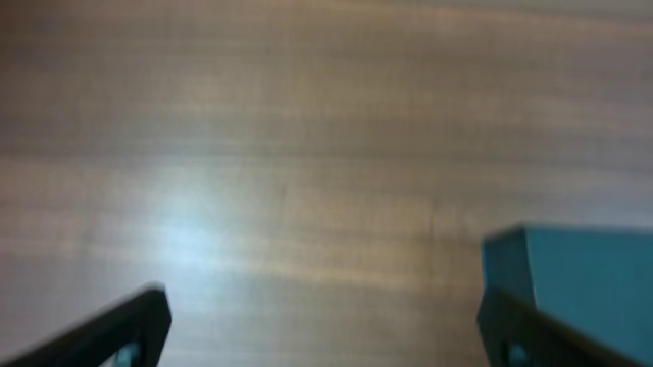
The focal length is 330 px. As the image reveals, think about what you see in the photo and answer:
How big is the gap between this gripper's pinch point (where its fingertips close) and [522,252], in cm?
24.8

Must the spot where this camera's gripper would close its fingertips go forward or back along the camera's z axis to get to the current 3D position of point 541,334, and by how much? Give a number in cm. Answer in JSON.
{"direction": "back", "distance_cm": 2.6}

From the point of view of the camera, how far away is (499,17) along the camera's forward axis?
1.488 feet

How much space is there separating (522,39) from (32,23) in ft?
2.169

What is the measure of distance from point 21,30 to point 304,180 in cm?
43.6

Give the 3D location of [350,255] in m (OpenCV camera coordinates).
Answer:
(0.025, 0.074, 0.347)

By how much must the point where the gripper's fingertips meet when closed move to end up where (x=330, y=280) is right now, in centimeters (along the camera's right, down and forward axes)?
(0.4, 6.5, 24.3)

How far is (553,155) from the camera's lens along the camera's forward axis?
387 mm

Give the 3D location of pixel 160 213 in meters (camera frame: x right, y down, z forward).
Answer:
(-0.181, 0.032, 0.360)

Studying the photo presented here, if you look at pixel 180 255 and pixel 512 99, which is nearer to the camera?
pixel 180 255

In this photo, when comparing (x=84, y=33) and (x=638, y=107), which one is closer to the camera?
(x=638, y=107)

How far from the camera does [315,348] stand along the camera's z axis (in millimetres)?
318

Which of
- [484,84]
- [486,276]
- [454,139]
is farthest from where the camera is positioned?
[484,84]

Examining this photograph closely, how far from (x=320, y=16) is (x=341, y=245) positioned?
0.311 m

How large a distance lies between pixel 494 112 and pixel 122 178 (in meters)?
0.446

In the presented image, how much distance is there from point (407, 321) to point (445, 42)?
1.160ft

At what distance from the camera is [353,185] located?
0.373 m

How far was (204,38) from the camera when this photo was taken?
1.434ft

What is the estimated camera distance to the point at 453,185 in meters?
0.374

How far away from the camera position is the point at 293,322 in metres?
0.325

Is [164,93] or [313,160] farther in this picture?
[164,93]

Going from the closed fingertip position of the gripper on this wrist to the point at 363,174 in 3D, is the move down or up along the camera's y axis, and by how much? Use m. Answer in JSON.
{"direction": "up", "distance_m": 0.045}

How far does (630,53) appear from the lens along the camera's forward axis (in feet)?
1.433

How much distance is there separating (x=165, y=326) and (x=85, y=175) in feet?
1.195

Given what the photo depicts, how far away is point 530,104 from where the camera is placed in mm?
409

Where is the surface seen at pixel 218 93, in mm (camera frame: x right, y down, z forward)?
(-134, -114, 410)

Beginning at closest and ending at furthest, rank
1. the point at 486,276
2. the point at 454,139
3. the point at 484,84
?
the point at 486,276 → the point at 454,139 → the point at 484,84
